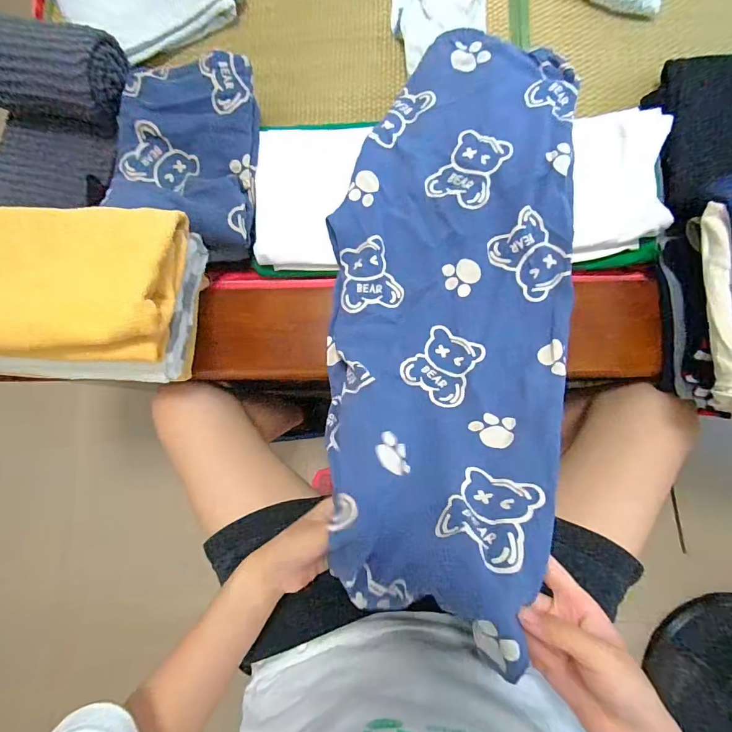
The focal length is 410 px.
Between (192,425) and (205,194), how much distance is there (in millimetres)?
294

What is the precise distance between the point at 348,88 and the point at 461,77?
17.5 cm

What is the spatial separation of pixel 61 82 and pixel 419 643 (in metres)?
0.790

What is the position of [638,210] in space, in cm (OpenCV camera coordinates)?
(32.6, -18.6, 49.4)

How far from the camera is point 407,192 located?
524 millimetres

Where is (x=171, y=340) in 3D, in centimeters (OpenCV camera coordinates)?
(-21.2, -2.7, 45.1)

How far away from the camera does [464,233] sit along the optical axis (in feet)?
1.693

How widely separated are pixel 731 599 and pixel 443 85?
3.813 ft

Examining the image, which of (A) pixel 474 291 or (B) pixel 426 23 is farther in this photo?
(B) pixel 426 23

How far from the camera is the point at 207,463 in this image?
514 mm

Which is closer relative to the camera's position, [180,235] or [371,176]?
[180,235]

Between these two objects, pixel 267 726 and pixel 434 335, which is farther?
pixel 434 335

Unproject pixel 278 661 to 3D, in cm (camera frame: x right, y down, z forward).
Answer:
(-8.5, 28.9, 40.3)

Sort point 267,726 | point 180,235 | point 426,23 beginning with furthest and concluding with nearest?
point 426,23, point 180,235, point 267,726

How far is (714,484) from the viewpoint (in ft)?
3.015

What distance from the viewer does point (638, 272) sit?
0.502 meters

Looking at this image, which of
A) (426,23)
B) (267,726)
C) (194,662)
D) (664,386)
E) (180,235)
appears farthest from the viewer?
(426,23)

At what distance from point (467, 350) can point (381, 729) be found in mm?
356

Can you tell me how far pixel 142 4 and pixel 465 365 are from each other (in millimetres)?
691

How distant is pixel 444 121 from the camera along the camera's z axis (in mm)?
523

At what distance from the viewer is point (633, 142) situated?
509 millimetres

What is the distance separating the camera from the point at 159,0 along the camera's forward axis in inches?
23.55

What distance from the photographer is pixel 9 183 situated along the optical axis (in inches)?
24.71
